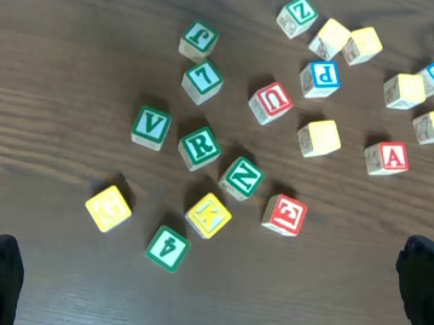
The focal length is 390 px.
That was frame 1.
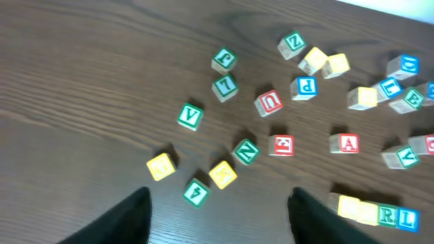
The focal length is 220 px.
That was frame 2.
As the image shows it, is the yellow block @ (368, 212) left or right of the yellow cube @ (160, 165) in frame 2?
right
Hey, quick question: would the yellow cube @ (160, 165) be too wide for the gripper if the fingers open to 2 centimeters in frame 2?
yes
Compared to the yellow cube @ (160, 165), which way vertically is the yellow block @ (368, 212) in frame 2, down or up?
down
